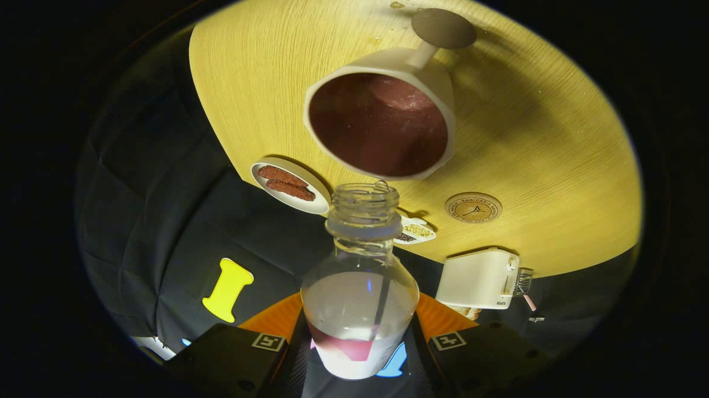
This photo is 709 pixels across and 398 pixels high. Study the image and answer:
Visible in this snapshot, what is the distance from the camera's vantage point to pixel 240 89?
7.99 inches

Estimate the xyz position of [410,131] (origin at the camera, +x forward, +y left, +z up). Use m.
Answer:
(0.139, -0.042, 0.061)

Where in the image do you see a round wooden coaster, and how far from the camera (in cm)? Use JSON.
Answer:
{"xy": [473, 207], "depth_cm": 26.5}

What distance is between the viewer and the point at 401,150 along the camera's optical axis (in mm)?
128

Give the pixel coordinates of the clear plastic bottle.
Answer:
(360, 282)

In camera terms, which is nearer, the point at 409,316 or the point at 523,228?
the point at 409,316

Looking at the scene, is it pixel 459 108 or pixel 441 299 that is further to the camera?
pixel 441 299

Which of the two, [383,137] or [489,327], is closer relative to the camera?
[489,327]

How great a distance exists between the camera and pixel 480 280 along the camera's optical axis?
1.004ft

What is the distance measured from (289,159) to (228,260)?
0.560 meters

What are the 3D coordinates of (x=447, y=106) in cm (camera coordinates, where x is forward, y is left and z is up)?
(6.3, -3.6, 4.3)

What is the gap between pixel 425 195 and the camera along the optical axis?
29.9 centimetres

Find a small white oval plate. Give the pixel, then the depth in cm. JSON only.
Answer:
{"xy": [317, 204], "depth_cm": 46.3}

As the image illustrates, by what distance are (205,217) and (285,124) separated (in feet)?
2.392

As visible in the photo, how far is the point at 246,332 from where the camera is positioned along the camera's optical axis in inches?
2.48

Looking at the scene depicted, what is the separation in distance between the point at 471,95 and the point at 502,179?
0.131 meters

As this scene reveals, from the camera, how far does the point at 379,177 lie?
0.119 meters

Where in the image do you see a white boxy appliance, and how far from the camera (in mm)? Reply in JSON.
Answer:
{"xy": [478, 279], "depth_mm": 315}

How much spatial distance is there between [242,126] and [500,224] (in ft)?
1.659

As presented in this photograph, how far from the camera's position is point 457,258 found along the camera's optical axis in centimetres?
43.2

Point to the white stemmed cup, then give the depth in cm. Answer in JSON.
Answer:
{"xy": [385, 118], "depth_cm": 14.9}

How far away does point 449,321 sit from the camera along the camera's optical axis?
79mm

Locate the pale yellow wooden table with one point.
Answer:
(541, 145)
